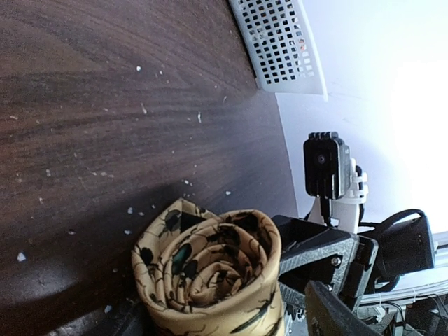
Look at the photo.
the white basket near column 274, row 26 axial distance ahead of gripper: 0.295 metres.
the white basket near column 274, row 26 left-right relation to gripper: Right.
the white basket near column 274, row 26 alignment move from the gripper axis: Right: 0.058 metres, up: 0.160 metres.
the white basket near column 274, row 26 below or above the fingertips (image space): Above.
